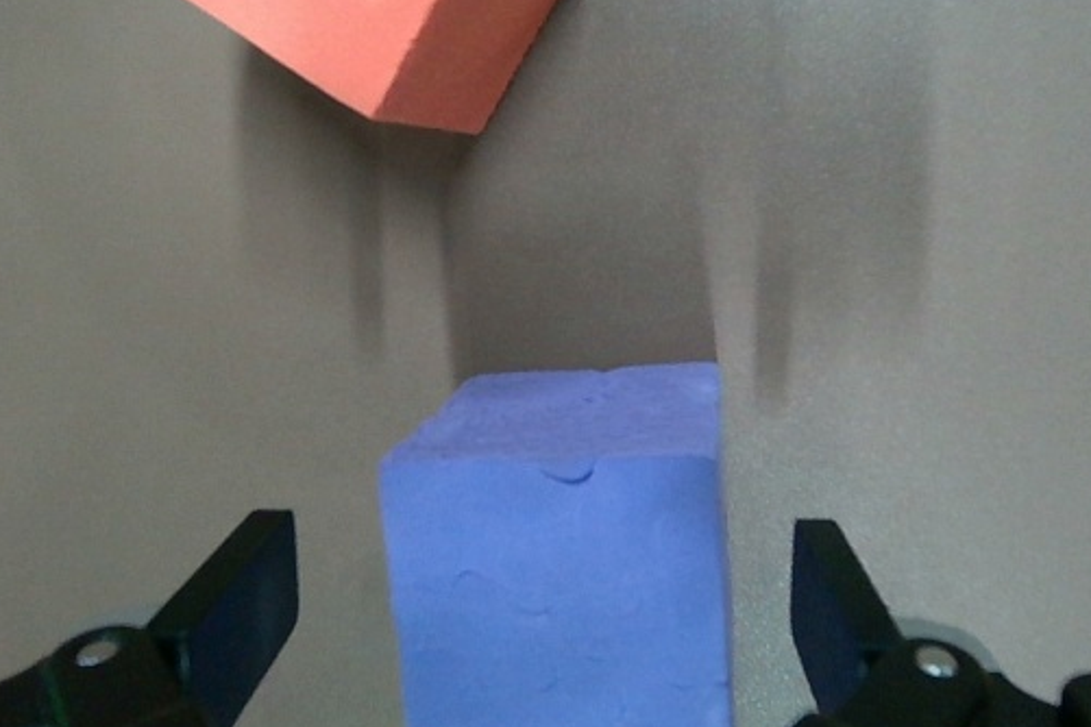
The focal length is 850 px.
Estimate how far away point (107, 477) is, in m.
0.22
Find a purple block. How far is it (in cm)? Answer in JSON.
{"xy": [554, 560], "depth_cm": 14.4}
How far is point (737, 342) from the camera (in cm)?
19.4
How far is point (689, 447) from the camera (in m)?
0.14
